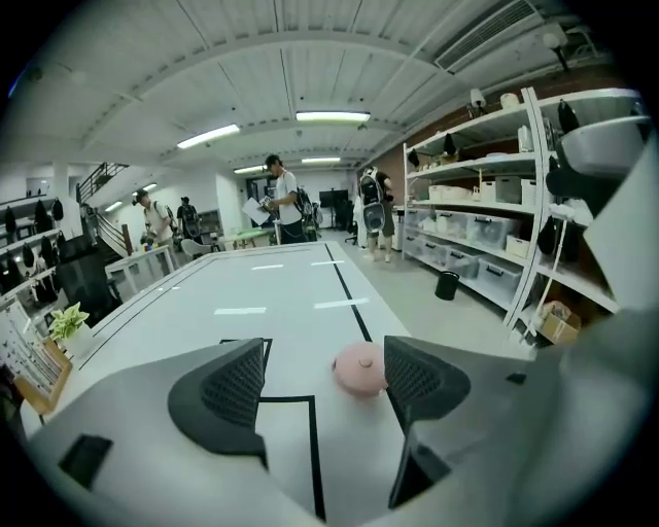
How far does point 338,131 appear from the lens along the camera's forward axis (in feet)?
10.284

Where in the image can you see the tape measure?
(358,370)

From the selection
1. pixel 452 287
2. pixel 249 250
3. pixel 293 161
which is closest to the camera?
pixel 249 250

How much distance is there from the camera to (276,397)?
10.2cm

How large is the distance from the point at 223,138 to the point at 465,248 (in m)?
4.820

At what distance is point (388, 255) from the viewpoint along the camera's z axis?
8.797 ft

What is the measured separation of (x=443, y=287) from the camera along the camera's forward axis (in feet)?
4.818

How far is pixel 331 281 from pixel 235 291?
0.192 metres

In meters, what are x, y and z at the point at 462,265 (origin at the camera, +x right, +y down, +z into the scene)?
(1.560, 0.016, 1.467)

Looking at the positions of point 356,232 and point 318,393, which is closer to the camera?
point 318,393

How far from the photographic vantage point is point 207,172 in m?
3.379

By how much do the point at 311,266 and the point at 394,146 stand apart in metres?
4.608

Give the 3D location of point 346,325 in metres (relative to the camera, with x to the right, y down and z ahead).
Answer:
(0.023, 0.077, 0.184)

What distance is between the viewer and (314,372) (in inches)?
4.99

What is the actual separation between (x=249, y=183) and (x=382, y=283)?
17.920 feet

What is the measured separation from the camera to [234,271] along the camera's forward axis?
393 mm

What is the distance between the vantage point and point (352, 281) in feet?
0.969

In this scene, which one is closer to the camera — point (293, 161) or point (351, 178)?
point (293, 161)
